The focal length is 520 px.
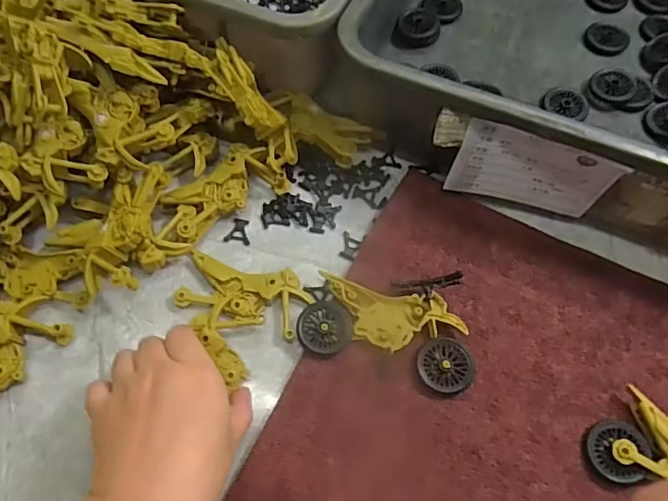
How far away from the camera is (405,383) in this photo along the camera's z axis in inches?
13.98

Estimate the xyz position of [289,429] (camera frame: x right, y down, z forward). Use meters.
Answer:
(-0.029, 0.117, 0.340)

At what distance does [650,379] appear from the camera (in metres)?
0.369

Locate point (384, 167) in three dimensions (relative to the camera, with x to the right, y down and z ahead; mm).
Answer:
(41, -70, 441)

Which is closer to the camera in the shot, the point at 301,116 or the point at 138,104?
the point at 138,104

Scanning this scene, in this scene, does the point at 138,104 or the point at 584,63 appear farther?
the point at 584,63

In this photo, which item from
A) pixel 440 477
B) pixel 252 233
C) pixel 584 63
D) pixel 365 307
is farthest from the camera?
pixel 584 63

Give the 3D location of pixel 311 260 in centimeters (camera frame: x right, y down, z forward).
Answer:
(-1.8, 0.7, 40.2)

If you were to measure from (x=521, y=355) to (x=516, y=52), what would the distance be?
0.290m

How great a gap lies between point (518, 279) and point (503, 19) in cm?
27.7

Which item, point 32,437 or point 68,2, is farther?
point 68,2

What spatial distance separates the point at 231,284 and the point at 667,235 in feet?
1.055

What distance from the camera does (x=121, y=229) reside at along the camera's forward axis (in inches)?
14.26

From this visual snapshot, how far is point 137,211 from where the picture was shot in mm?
364

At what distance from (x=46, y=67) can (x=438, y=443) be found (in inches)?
13.96

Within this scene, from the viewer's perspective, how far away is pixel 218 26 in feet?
1.339

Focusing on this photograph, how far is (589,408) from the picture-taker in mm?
356

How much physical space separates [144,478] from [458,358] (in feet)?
0.698

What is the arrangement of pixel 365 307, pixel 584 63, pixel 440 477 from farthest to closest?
pixel 584 63 > pixel 365 307 > pixel 440 477

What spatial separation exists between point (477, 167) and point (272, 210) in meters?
0.159

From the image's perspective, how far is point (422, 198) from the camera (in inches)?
16.33

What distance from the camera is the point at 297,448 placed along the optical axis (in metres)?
0.336

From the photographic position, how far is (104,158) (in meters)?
0.364
